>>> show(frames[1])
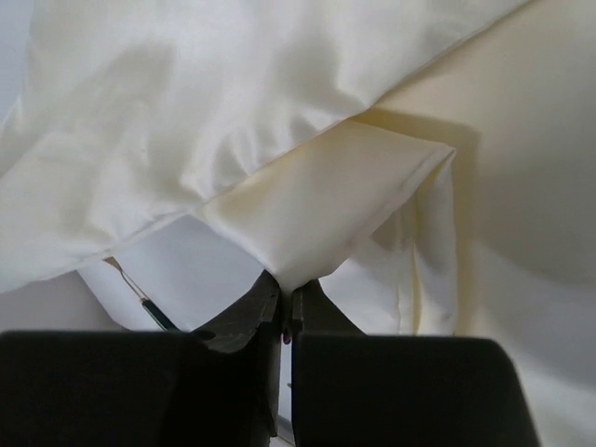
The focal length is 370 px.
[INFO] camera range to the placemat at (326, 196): 5.4 inches.
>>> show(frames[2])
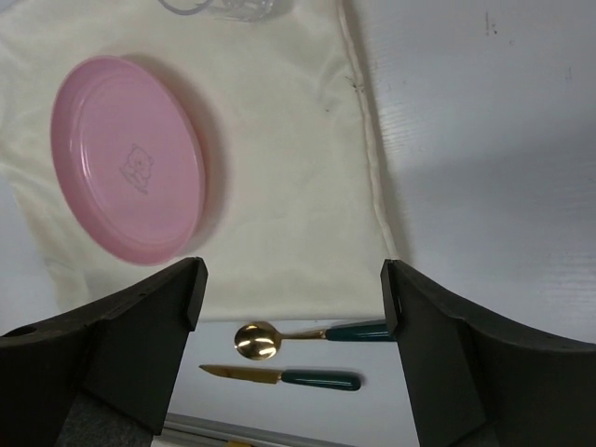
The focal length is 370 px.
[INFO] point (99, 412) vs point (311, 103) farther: Point (311, 103).
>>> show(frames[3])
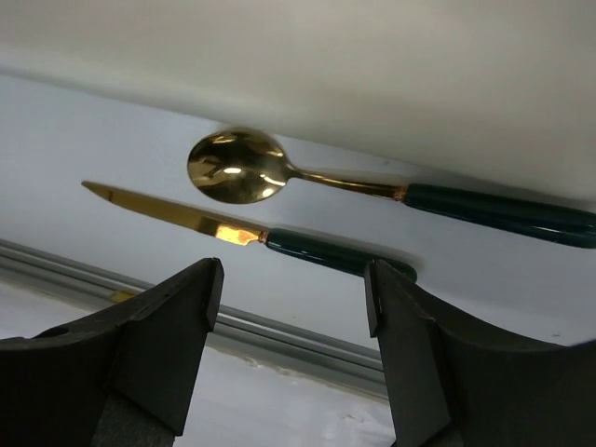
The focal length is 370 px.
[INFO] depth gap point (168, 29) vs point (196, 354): 0.8 inches.
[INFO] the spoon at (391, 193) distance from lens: 6.5 inches.
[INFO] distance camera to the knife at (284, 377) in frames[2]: 14.1 inches.
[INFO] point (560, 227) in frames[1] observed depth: 4.3 inches.
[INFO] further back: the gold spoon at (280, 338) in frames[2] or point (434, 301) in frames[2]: The gold spoon at (280, 338) in frames[2].
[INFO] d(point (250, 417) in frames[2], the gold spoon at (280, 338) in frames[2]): 5.0 inches.
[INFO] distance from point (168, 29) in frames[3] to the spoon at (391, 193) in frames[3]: 4.6 inches.
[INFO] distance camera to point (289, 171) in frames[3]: 6.9 inches.
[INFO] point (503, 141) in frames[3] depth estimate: 5.4 inches.
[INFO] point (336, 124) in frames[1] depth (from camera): 5.2 inches.
